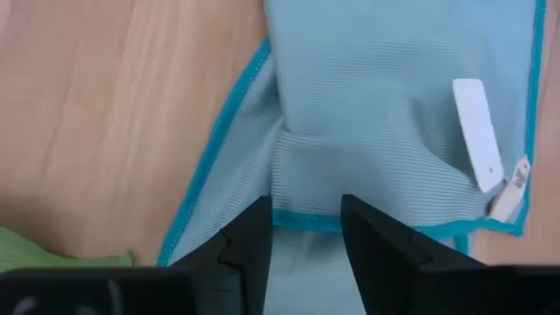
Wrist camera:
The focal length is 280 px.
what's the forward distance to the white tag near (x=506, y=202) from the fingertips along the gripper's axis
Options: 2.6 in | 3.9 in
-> 2.6 in
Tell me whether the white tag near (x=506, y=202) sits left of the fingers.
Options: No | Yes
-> No
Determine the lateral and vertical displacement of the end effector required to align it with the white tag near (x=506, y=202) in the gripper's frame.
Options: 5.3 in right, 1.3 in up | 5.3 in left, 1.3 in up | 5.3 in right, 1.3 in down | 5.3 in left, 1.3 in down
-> 5.3 in right, 1.3 in down
